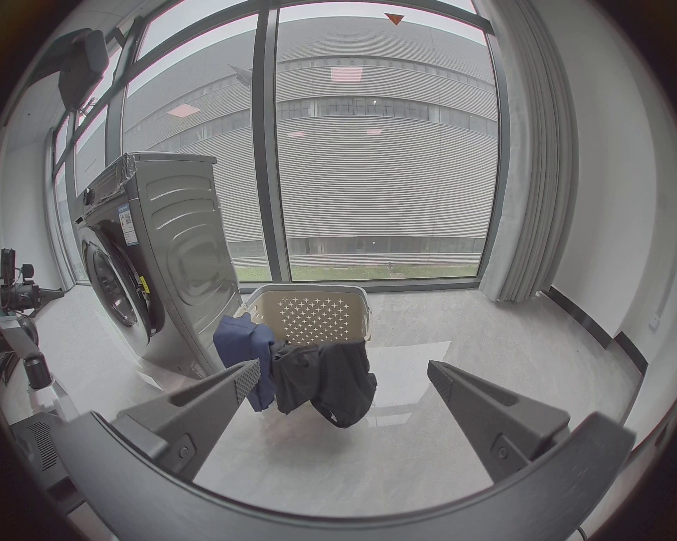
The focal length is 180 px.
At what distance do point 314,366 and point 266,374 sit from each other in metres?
0.129

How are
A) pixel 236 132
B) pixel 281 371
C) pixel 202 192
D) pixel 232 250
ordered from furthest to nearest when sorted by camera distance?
pixel 232 250 > pixel 236 132 > pixel 202 192 > pixel 281 371

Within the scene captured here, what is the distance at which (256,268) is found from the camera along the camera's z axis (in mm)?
1215

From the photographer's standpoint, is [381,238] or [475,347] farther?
[381,238]

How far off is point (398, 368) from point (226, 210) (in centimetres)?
129.6

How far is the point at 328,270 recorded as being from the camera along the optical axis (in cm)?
123.4

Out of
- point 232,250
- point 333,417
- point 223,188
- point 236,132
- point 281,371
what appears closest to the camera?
point 281,371

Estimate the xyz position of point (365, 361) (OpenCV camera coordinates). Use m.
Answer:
(0.060, 0.211, 0.396)

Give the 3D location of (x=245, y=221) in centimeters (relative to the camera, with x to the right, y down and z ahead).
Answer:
(-59.2, -31.0, 106.8)

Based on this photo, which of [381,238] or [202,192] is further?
[381,238]

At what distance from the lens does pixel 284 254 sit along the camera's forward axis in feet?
3.687

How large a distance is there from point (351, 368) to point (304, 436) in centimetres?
34.0

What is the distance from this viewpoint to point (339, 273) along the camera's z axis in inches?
48.98

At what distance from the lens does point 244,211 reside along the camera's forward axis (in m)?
1.042

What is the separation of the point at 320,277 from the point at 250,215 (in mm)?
610

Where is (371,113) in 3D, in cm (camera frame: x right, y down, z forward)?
(18.2, -87.1, 81.6)

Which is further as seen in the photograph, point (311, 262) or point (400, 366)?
point (311, 262)

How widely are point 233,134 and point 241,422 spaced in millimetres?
1394

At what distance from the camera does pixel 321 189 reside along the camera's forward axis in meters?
1.010

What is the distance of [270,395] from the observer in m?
0.413

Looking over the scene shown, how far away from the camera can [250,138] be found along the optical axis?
838 millimetres

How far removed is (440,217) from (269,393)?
1.261 m

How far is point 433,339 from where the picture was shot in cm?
80.4
